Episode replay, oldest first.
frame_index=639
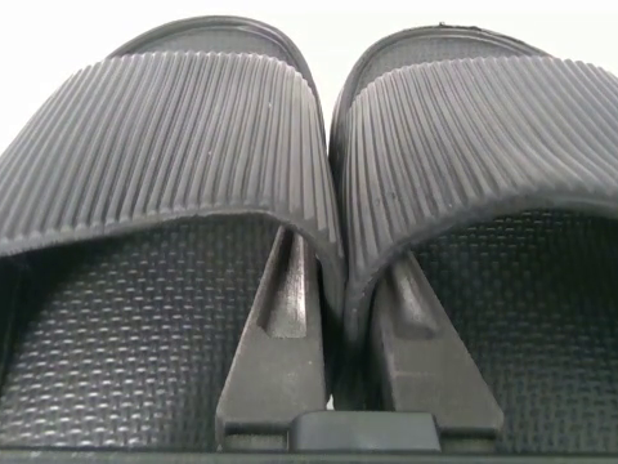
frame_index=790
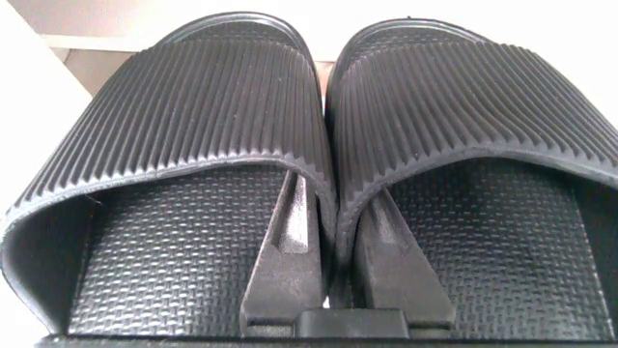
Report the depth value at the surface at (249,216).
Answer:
~0.13 meters
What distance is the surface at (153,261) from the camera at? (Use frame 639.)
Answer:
~0.13 meters
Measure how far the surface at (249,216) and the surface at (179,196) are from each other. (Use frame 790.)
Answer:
~0.03 meters
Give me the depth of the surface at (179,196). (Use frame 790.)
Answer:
~0.13 meters
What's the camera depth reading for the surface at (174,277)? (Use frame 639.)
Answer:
~0.13 meters
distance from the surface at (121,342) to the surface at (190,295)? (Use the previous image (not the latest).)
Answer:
~0.02 meters
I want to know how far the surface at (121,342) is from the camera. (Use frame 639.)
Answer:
~0.12 meters
